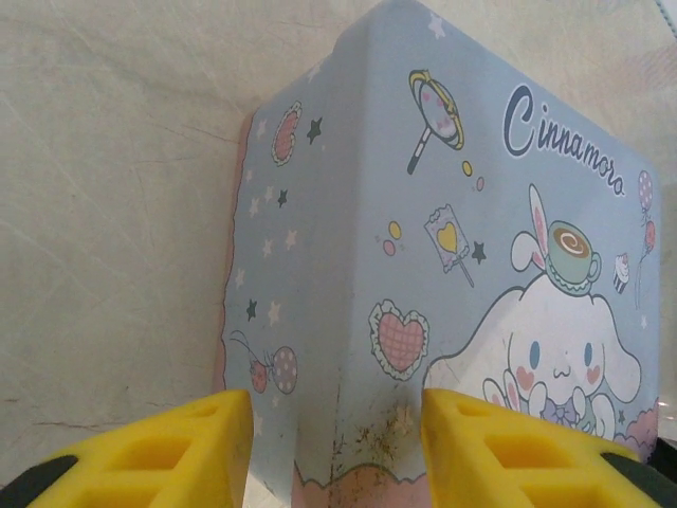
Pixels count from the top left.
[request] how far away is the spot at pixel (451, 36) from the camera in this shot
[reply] 10.2 centimetres
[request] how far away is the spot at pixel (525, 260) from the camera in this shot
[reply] 11.7 centimetres
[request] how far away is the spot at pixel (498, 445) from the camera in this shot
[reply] 7.0 centimetres
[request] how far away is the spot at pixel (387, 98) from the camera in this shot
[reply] 9.0 centimetres
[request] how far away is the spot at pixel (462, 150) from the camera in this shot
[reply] 10.3 centimetres
